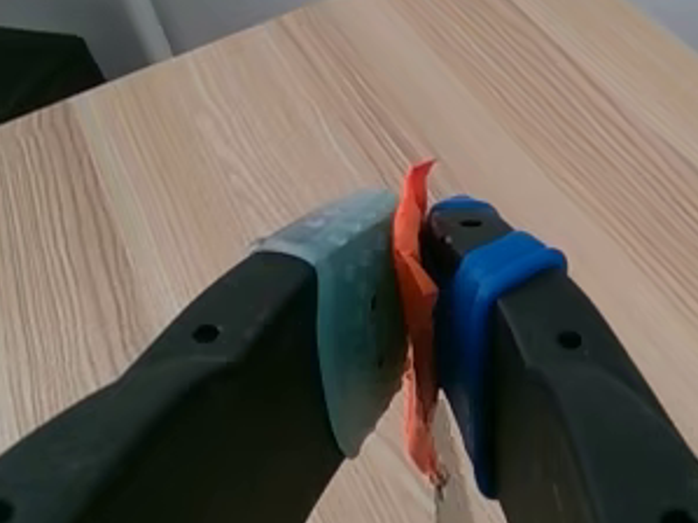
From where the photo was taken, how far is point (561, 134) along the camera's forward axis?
0.586 m

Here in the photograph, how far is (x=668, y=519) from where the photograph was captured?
0.065 m

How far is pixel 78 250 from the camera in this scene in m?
0.609

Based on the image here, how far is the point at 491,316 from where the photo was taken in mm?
100

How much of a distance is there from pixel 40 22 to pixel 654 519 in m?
1.583

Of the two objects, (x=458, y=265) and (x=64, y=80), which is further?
(x=64, y=80)

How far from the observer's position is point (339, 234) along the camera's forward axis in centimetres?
11.1

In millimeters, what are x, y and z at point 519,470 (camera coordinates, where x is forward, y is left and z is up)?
(93, -17, -21)

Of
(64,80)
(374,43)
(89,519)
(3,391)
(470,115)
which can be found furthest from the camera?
(64,80)

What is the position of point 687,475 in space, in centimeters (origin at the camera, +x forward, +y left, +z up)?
(6.8, -2.6, -1.7)

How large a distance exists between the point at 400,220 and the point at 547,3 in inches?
24.04

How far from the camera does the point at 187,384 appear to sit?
0.274 feet

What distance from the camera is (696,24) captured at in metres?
1.004

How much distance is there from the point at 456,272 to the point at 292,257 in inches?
0.74

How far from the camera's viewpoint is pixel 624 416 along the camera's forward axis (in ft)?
0.247

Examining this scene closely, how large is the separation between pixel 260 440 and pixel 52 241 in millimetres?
556

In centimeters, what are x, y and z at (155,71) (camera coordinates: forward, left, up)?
(72.1, 14.5, 14.6)

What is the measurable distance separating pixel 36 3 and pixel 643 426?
5.091 ft

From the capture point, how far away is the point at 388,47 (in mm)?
684

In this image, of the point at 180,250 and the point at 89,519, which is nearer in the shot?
the point at 89,519

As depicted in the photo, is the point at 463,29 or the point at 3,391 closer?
the point at 3,391

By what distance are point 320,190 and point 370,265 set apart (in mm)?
487

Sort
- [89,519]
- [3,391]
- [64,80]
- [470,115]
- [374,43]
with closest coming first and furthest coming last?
1. [89,519]
2. [3,391]
3. [470,115]
4. [374,43]
5. [64,80]
